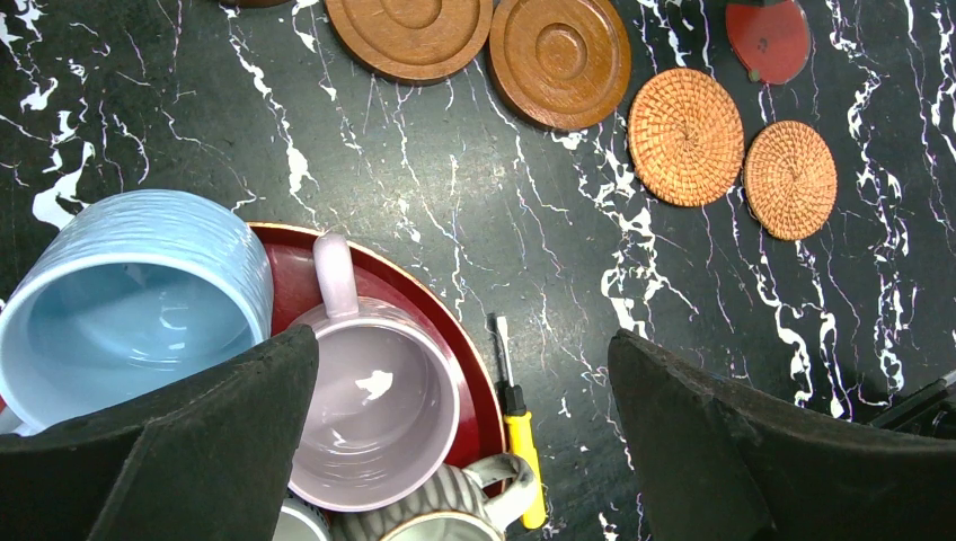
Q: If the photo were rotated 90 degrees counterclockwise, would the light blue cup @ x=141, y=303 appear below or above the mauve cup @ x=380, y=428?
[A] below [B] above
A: A
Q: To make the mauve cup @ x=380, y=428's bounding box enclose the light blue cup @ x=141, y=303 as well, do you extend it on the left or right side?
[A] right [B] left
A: B
